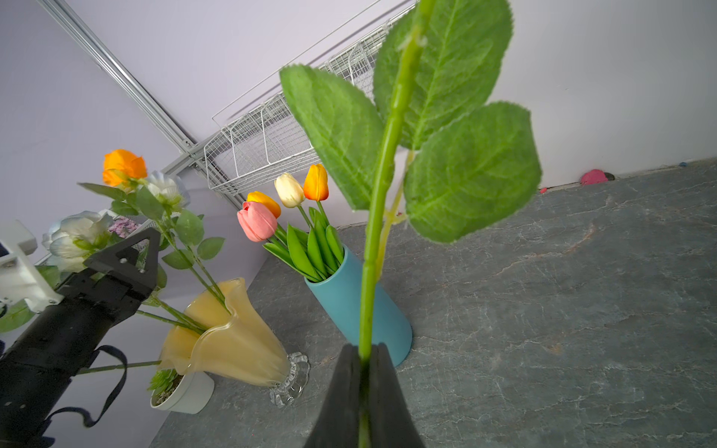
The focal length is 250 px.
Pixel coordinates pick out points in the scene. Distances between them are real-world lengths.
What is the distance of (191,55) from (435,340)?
2.489 ft

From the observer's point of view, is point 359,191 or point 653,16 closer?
point 359,191

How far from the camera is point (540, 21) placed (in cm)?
37.9

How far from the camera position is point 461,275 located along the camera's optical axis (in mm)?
481

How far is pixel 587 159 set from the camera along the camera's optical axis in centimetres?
47.9

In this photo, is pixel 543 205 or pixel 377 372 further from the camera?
pixel 543 205

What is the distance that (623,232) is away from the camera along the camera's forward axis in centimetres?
39.9

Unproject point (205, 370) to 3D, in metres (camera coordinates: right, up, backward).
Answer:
(-0.214, -0.197, -0.349)

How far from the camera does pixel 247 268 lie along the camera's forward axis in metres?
0.879

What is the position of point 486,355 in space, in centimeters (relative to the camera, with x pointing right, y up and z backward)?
(18.8, -18.9, -37.1)

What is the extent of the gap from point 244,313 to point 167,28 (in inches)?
23.56

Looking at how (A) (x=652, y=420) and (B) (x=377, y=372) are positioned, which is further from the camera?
(A) (x=652, y=420)

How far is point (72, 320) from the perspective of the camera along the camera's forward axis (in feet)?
0.801

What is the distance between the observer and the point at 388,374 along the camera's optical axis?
7.7 centimetres

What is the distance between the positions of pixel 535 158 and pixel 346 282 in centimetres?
28.1

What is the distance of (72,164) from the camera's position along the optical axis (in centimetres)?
58.0

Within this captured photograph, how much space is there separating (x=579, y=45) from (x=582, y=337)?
0.399m
